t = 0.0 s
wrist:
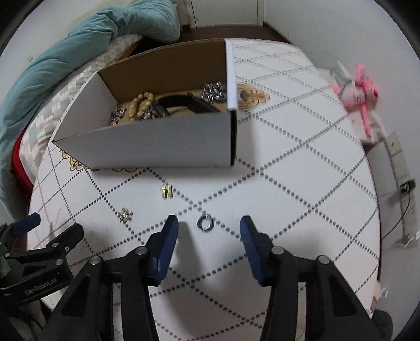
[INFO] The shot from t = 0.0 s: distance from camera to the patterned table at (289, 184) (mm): 134
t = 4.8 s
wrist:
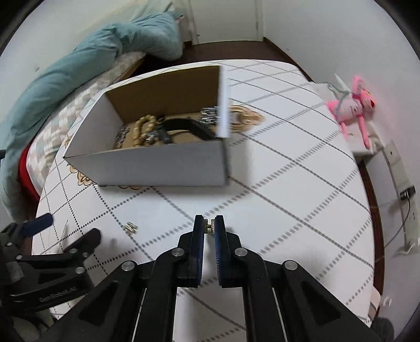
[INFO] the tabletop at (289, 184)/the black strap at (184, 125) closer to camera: tabletop
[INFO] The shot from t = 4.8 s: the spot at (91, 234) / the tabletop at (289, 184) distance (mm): 200
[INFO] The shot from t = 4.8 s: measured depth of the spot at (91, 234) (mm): 113
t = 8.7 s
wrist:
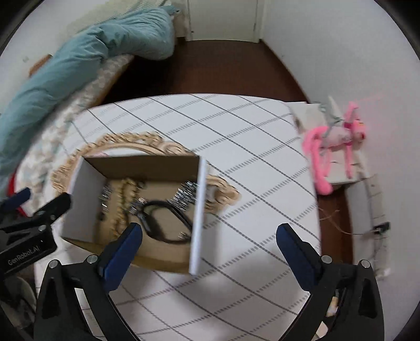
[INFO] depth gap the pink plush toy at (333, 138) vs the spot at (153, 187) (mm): 275
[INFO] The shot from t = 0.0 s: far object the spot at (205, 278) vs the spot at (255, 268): spot at (205, 278)
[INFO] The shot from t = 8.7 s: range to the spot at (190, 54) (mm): 1282
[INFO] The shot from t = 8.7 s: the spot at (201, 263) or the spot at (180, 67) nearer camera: spot at (201, 263)
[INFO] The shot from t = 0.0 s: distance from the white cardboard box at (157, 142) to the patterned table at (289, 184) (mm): 116
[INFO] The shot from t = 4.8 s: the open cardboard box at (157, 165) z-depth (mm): 132
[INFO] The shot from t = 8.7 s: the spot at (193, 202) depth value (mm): 217
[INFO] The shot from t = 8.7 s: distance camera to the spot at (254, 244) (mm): 197
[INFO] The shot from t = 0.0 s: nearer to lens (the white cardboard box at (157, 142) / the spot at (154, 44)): white cardboard box at (157, 142)
